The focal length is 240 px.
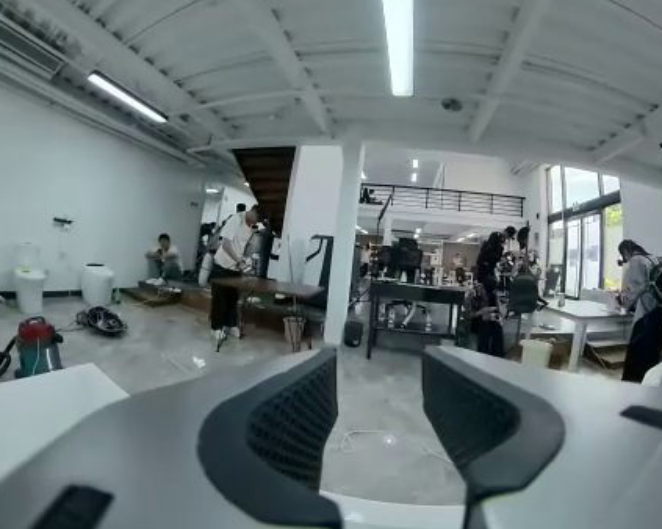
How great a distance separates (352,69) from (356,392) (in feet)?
9.901

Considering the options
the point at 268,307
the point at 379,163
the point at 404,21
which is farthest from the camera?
the point at 379,163

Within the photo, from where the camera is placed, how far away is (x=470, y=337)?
8.411 ft

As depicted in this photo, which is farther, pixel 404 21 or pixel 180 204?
pixel 180 204

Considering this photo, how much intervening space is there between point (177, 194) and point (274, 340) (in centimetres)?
367.4

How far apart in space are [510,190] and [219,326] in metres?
5.650

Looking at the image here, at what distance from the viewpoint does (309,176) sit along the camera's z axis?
11.659 ft

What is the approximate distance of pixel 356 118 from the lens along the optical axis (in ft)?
9.219

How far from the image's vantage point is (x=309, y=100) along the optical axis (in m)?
2.326

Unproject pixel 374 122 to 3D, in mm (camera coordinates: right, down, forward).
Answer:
(539, -1928, 2836)

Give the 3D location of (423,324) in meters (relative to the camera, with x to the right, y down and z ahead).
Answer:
(1.109, 0.768, 2.751)

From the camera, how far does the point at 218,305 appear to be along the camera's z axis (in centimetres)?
276.0

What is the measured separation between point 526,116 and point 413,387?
321.9 cm

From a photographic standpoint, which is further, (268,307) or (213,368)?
(268,307)

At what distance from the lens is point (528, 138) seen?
2184mm

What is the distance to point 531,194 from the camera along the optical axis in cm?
375.8

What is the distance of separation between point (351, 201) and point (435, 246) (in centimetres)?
222.6

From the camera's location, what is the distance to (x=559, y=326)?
2.514 metres

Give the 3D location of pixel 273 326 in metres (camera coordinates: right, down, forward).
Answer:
(-0.802, 0.849, 3.296)

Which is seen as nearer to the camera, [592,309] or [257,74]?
[592,309]

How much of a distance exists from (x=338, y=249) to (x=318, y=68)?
2.101m

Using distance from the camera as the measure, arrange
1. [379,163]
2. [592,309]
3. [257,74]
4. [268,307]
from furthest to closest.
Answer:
[379,163]
[268,307]
[257,74]
[592,309]

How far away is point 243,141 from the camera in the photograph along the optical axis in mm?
3463
